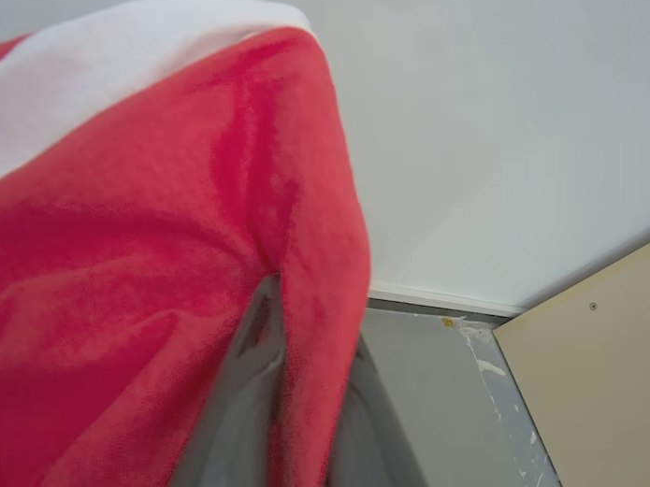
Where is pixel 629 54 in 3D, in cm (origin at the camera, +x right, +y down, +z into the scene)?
(29.0, -18.0, 44.5)

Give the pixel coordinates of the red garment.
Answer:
(43,278)

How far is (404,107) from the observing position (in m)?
0.44

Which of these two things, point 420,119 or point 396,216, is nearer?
point 420,119

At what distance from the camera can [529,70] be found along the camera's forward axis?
443mm

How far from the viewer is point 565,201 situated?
0.59 meters

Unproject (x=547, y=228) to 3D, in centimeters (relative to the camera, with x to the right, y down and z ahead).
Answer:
(30.0, -2.0, 62.2)

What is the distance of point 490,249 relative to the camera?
25.53 inches

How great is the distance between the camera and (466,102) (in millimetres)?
456

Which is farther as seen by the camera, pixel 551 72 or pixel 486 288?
pixel 486 288

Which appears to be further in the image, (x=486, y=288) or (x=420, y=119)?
(x=486, y=288)

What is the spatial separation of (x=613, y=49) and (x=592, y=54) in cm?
2.0

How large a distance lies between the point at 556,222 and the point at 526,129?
0.18 m

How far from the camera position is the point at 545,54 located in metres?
0.43

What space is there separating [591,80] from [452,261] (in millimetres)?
278

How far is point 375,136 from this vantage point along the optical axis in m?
0.46

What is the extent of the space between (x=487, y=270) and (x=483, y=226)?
3.67 inches

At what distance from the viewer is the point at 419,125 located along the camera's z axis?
464 mm
